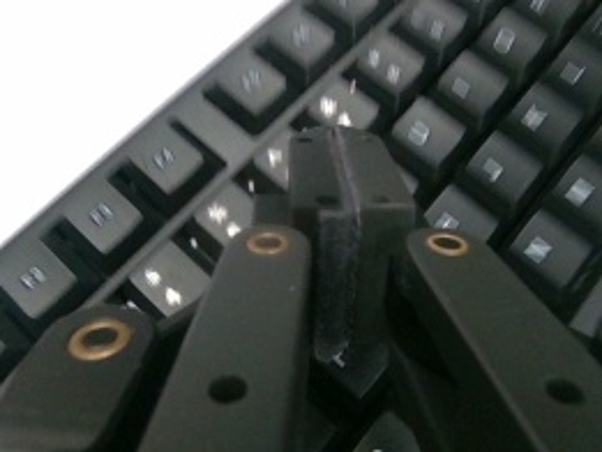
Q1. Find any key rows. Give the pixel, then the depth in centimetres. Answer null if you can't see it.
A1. (520, 114), 12.3 cm

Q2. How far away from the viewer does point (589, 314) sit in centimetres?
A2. Around 10.9 cm.

